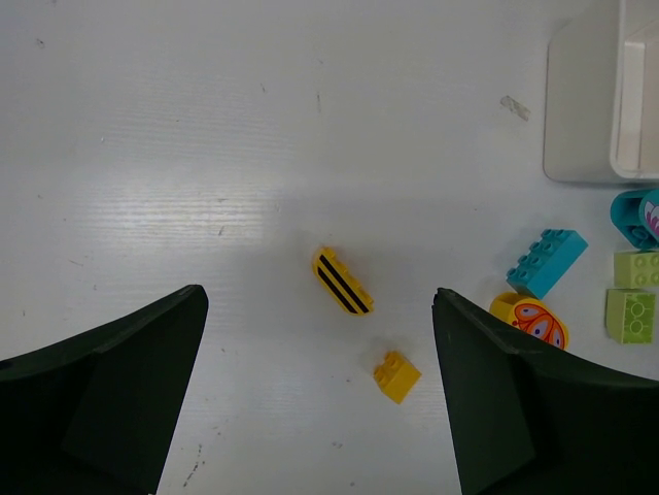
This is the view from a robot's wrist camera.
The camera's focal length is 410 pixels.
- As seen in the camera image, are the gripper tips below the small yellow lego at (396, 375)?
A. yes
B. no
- B
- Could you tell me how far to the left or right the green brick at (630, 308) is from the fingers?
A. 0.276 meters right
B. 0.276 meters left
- A
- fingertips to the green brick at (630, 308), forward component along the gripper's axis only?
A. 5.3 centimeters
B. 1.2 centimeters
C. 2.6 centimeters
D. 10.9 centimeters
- D
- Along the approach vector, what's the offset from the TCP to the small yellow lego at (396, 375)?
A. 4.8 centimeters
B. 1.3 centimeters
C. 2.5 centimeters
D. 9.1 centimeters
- A
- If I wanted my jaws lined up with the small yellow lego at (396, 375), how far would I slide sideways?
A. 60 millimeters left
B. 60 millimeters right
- B
